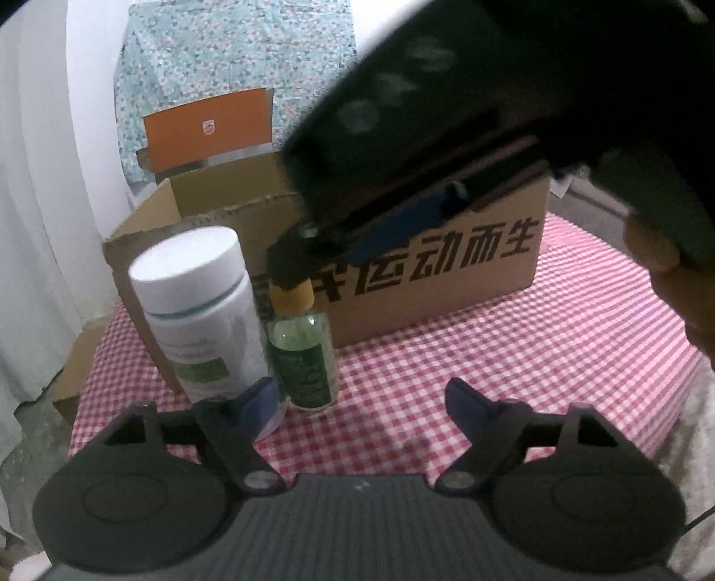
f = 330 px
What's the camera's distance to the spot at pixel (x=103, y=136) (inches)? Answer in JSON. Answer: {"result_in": 43.8}
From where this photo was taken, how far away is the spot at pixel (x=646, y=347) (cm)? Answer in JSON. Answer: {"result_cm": 19.8}
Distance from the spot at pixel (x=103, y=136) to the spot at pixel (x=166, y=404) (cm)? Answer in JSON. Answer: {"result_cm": 171.1}
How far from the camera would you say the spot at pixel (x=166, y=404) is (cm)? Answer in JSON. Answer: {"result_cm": 19.6}
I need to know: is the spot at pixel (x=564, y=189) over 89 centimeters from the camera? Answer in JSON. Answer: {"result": false}
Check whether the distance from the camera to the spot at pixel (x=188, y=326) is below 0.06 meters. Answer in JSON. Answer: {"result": false}
